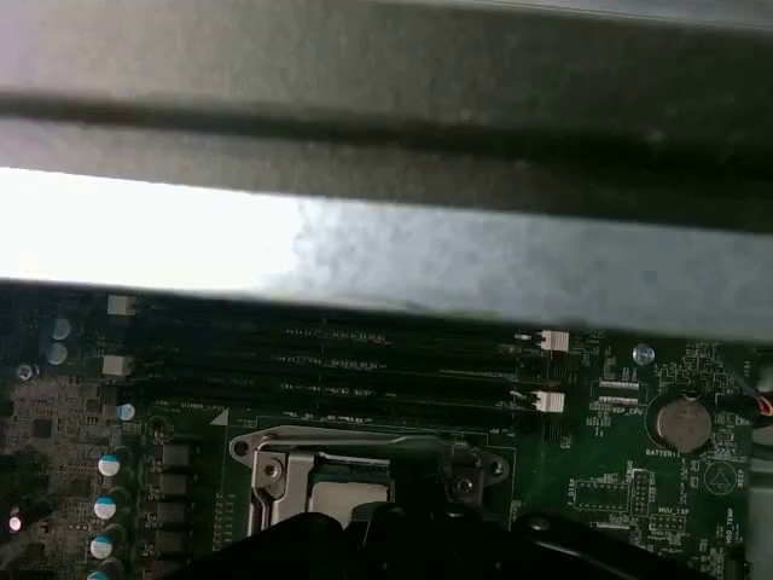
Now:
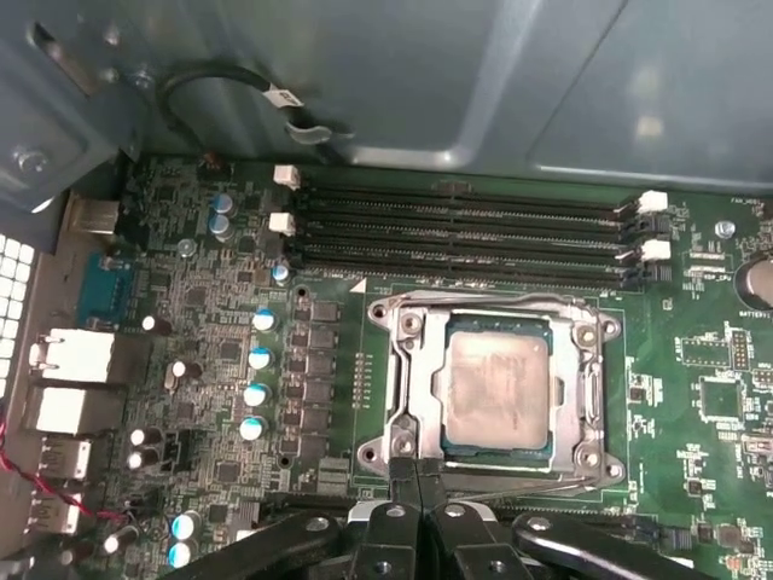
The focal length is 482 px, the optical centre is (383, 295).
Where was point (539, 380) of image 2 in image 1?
hidden
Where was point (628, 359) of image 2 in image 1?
[514, 503]
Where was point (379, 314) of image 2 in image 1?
[242, 452]
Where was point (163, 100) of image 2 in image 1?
out of view
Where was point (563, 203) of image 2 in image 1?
[456, 325]
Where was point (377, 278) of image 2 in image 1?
[241, 409]
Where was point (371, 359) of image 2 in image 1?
[233, 499]
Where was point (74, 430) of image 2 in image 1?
out of view
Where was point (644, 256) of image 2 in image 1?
[536, 405]
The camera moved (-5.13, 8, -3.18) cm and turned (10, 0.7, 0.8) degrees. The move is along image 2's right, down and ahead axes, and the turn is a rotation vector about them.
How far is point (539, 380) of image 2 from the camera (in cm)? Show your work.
In image 1: hidden, so can't triangulate
Estimated depth ≈ 18.3 cm
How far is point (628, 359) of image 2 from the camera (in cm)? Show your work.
In image 1: (514, 503)
Lens distortion: small
Corrected for the turn = (514, 503) rotated by (-10, -0.7, -0.8) degrees = (524, 609)
Parallax in y = 609 - 359 = 250 px
Pixels from centre = 609 - 295 = 314 px
Depth = (focal length · move down - pixels from centre · move ahead) / parallax = (482 · 8 - 314 · (-3.18)) / 250 = (3856 - (-998.52)) / 250 = 4854.52 / 250 = 19.4 cm
